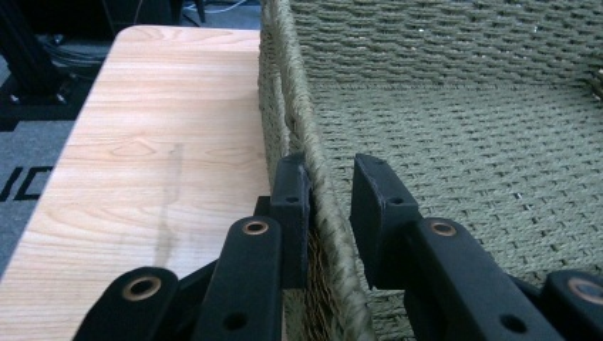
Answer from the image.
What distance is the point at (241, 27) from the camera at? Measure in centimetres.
~161.3 centimetres

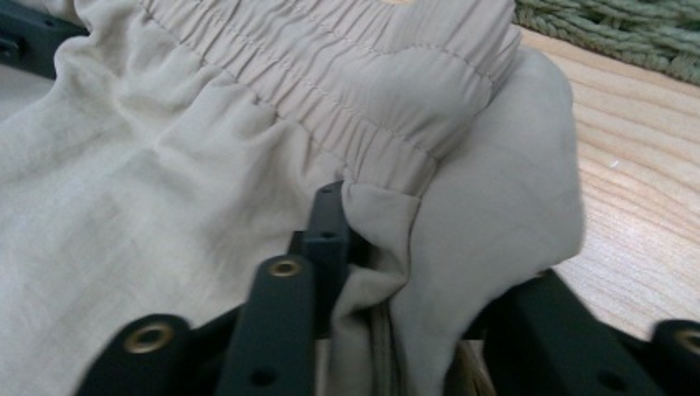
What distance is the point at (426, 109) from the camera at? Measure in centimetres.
~8.4 centimetres

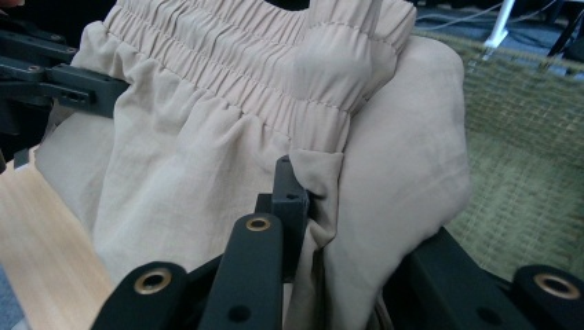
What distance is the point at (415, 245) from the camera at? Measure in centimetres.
~6.4 centimetres

